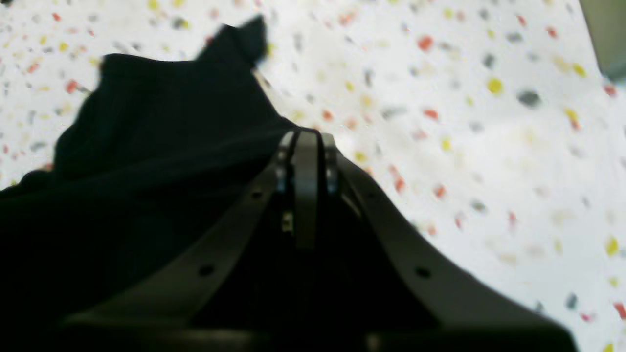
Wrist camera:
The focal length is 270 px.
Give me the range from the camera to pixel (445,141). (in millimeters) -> It's roughly 190 millimeters from the lens.
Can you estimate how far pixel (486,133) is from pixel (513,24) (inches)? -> I'd say 3.5 inches.
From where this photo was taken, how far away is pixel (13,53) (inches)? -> I'd estimate 10.4 inches.
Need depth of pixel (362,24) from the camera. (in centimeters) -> The depth is 21.5 centimeters.
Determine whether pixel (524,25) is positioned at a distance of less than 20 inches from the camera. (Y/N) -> Y
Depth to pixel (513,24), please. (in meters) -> The depth is 0.198 meters.
